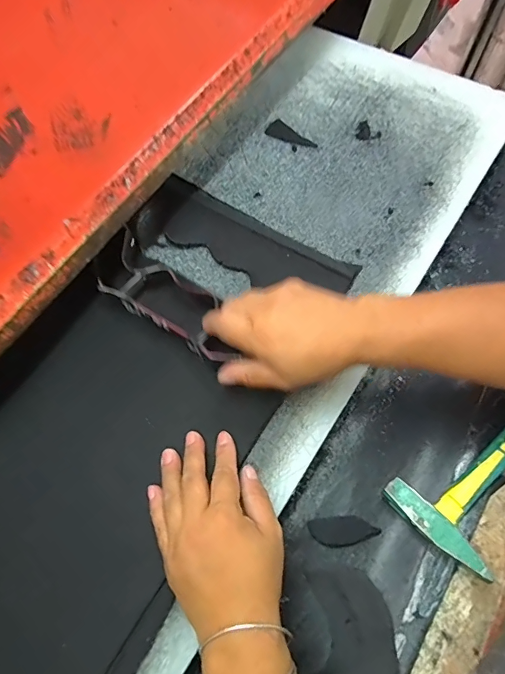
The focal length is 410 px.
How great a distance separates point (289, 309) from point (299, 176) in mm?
255

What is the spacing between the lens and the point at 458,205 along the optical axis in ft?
1.598

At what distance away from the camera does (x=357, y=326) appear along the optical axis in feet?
1.056

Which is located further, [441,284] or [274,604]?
[441,284]

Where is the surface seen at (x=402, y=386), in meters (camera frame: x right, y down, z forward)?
(0.156, 0.051, 0.430)

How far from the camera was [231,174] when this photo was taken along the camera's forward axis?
517mm

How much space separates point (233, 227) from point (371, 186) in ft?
0.577

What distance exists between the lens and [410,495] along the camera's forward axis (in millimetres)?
367

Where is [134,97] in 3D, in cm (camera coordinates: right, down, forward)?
(-10.6, -21.5, 37.2)

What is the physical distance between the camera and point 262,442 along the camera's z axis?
38.7cm

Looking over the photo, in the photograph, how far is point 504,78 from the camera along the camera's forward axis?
160.7 cm

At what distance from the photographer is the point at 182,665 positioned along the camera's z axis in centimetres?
32.4

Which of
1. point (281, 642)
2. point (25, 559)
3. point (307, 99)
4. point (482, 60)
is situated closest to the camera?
point (281, 642)

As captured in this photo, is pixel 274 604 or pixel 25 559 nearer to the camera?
pixel 274 604

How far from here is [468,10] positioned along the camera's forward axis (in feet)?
4.633

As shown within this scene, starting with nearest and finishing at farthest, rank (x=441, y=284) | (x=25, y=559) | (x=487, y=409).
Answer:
1. (x=25, y=559)
2. (x=487, y=409)
3. (x=441, y=284)

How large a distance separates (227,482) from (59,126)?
312mm

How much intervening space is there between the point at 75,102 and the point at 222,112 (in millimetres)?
178

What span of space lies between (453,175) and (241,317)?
0.350 m

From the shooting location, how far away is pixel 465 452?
394mm

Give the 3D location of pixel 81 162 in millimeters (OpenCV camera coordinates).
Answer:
(-148, -151, 361)

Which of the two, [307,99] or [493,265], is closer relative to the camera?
[493,265]

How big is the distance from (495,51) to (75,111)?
1776mm
